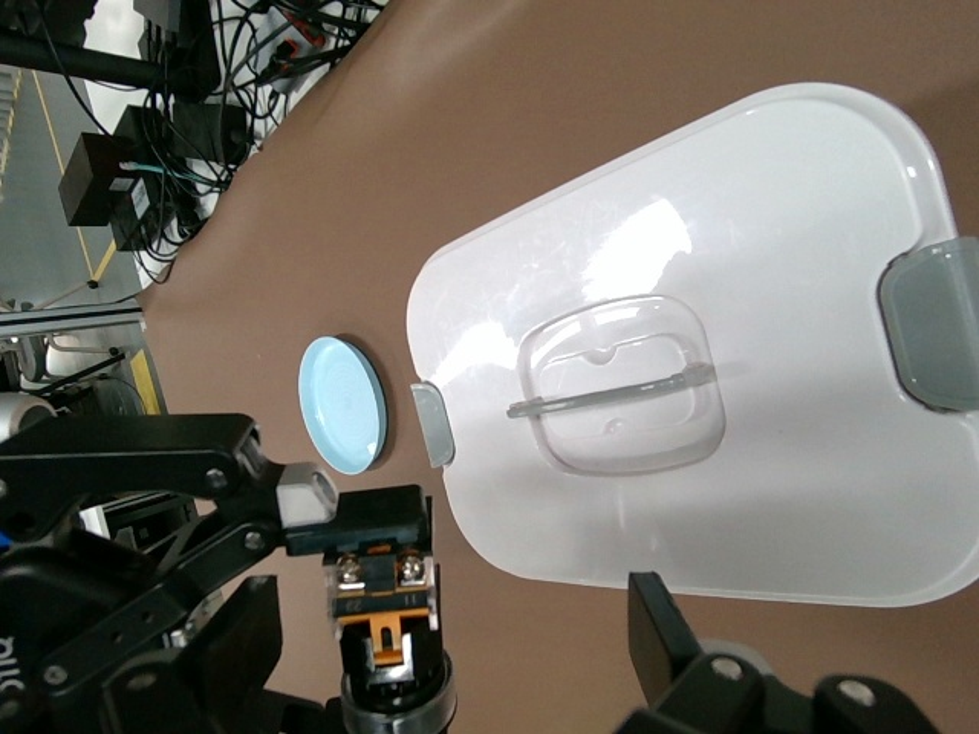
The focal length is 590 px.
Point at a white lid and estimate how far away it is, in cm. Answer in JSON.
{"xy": [796, 292], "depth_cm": 26.6}
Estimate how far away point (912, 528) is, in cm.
25.1
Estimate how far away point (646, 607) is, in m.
0.130
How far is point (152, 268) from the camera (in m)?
1.225
